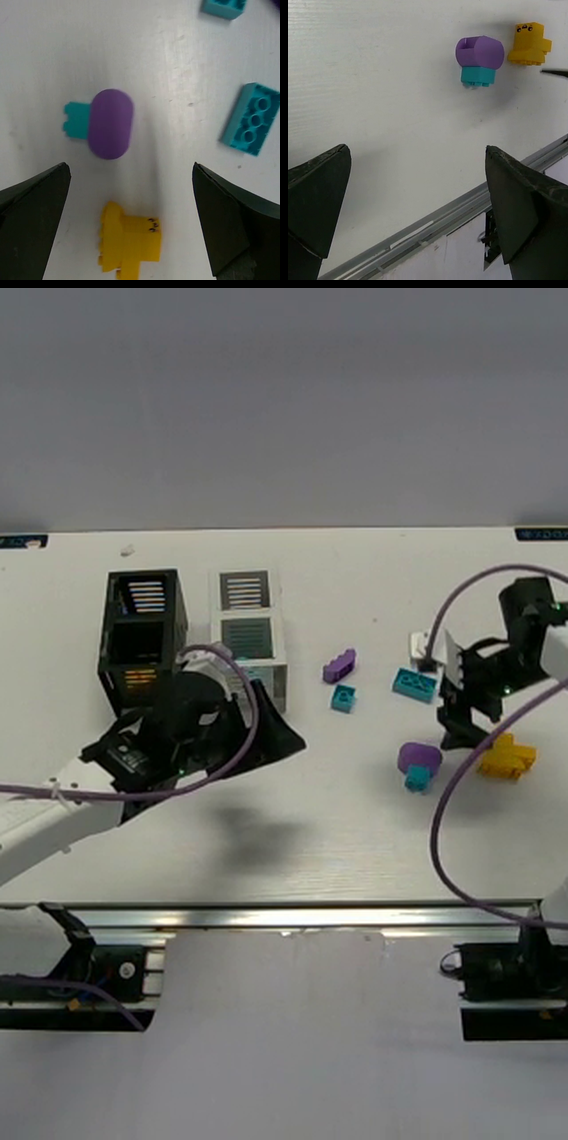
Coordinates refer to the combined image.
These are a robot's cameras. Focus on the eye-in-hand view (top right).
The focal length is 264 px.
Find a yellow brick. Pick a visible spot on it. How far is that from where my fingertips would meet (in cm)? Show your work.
Where the fingertips would meet: pixel (416, 151), depth ≈ 14.9 cm
Yellow brick: pixel (528, 44), depth ≈ 40.3 cm
Ahead = object depth - fingertip depth = 40.3 - 14.9 = 25.4 cm
Right of the fingertips ≈ 16.3 cm
Down from the fingertips ≈ -13.6 cm
Straight-line distance = √(ahead² + right² + down²) = √(25.4² + 16.3² + (-13.6)²) = 33.1 cm
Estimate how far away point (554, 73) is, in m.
0.30
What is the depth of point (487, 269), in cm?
48.0
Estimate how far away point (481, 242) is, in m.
0.45
